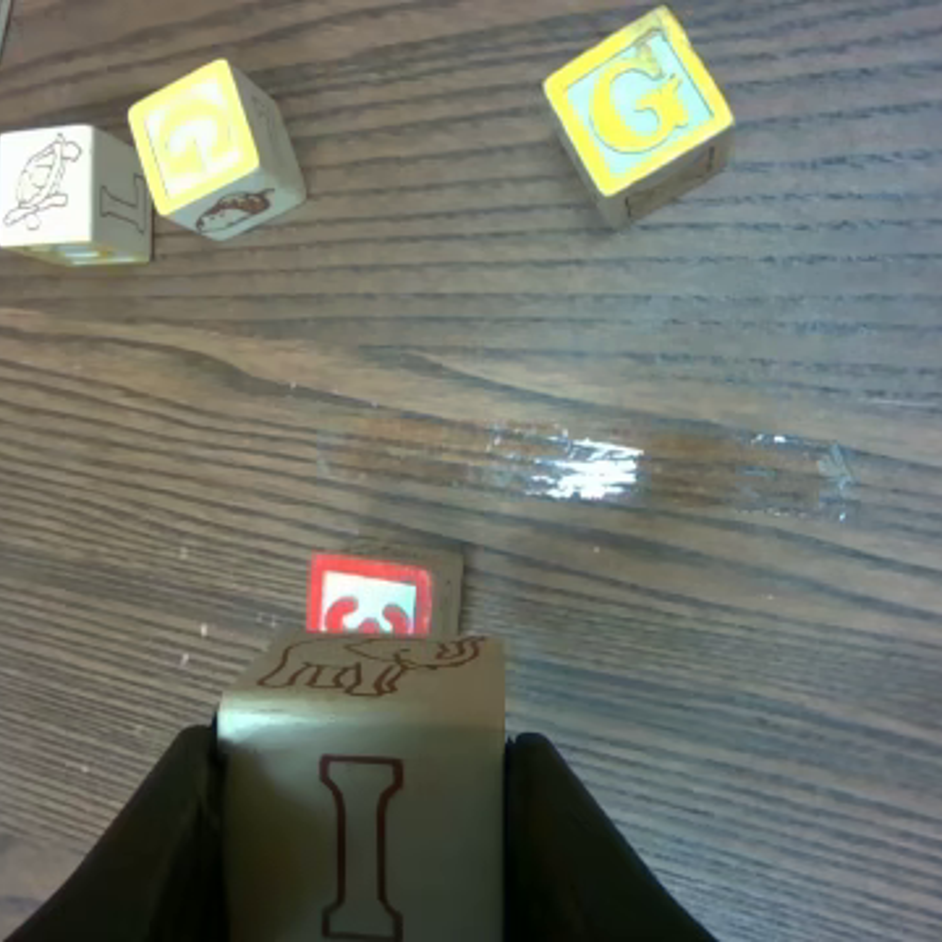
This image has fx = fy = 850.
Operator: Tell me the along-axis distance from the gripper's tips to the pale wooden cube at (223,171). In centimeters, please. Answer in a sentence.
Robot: To be level with the pale wooden cube at (223,171), the gripper must still advance 14.4 cm.
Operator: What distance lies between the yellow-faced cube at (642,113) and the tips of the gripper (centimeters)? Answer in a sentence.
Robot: Measured at the fingertips, my distance to the yellow-faced cube at (642,113) is 14.4 cm.
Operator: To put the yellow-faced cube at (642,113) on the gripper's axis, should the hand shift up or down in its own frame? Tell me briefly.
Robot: Move up.
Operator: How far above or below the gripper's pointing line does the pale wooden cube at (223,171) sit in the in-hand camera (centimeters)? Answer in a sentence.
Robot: The up/down offset of the pale wooden cube at (223,171) from the tool axis, in the end effector's frame, is 5.1 cm up.
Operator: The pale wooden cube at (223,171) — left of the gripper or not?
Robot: Yes
